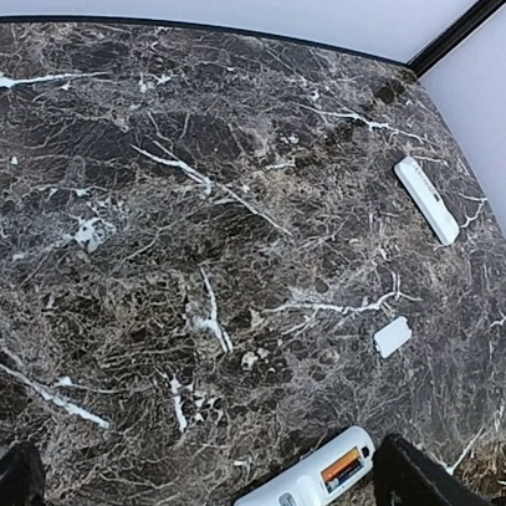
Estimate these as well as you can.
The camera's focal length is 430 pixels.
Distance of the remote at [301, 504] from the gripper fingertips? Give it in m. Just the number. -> 0.240
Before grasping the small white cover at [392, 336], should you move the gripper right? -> yes
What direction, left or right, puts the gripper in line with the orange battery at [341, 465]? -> right
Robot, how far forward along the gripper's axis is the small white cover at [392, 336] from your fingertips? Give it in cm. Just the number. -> 26.9
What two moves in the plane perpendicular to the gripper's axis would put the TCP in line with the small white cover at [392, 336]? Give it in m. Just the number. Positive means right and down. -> (0.195, 0.169)
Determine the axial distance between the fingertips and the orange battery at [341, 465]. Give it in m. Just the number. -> 0.139
